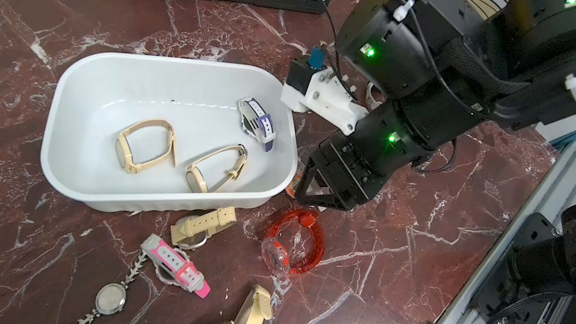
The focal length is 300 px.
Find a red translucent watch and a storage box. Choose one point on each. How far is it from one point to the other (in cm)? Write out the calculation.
Red translucent watch: at (296, 241), depth ≈ 36.5 cm
Storage box: at (166, 64), depth ≈ 35.4 cm
Difference in the image plane ≈ 24.8 cm
Depth difference = 36.5 − 35.4 = 1.1 cm
Total distance = √(difference in the image plane² + depth difference²) = √(24.8² + 1.1²) = 24.8 cm
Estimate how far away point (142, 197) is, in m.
0.284
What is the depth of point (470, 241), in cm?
42.3
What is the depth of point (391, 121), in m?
0.256
